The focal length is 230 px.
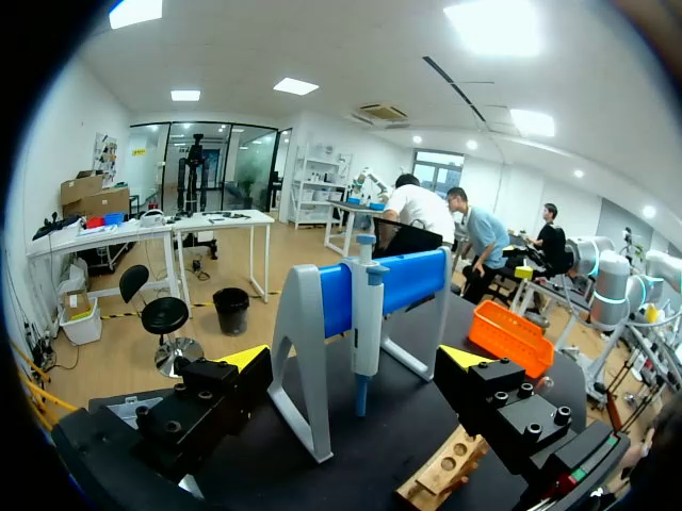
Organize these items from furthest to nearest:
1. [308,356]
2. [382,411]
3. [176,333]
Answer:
[176,333] > [382,411] > [308,356]

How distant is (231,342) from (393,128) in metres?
4.746

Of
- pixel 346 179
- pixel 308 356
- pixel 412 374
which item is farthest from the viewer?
pixel 346 179

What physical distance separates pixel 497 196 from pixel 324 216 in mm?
4027

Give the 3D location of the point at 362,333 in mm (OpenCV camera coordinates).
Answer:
(10, 65, 212)

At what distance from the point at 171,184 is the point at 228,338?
4.697 m

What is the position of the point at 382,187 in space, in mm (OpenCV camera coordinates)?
(380, -1011, 2766)

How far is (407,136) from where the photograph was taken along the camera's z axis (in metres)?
4.666

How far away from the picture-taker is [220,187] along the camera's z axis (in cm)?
460.2

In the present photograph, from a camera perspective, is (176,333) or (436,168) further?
(436,168)

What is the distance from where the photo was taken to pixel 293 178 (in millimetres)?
4428

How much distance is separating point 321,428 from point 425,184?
20.875 ft

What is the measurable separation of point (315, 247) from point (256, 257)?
1.056 meters

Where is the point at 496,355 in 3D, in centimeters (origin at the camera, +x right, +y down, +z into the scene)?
(40.9, 25.2, 51.6)

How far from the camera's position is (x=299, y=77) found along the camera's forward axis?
91.34 inches

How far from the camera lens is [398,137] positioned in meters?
4.941

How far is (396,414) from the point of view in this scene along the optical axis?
1.103 ft

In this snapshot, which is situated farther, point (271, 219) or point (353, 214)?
point (353, 214)

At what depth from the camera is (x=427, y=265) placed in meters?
0.327

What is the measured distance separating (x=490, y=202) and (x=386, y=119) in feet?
9.871

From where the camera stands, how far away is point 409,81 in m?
2.087

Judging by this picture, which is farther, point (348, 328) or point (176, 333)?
point (176, 333)

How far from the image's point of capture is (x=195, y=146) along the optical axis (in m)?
1.970
